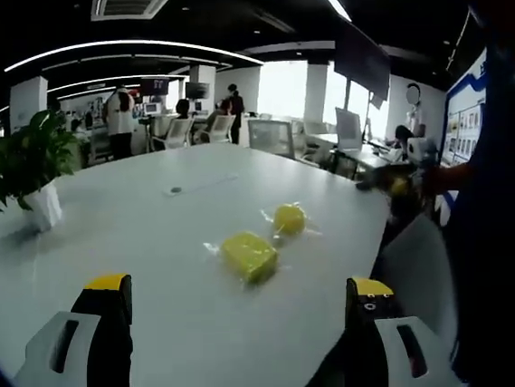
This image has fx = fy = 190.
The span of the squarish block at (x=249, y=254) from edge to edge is 10.3 cm.
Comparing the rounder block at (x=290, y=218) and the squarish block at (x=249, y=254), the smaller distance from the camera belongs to the squarish block.
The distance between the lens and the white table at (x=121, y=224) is 42.0 cm.
